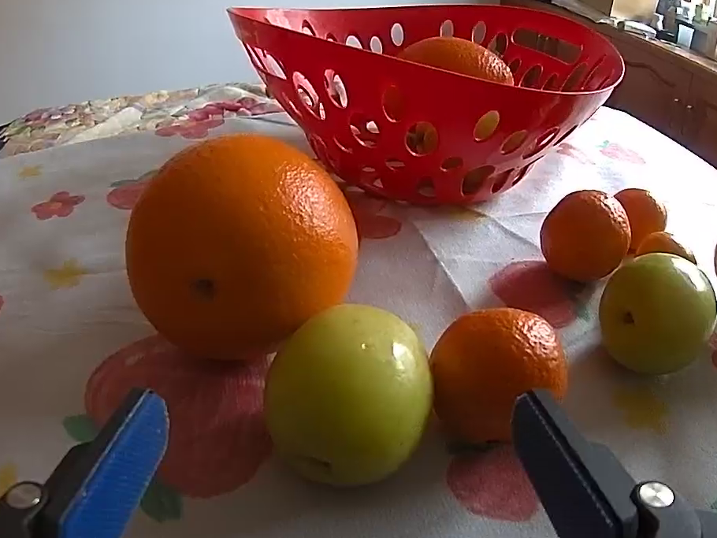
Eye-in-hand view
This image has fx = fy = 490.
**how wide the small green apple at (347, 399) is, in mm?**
46 millimetres

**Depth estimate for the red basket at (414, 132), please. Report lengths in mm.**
213 millimetres

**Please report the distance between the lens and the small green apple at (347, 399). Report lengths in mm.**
119 millimetres

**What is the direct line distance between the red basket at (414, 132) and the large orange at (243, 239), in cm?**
11.2 centimetres

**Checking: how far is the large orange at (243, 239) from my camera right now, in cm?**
13.5 centimetres

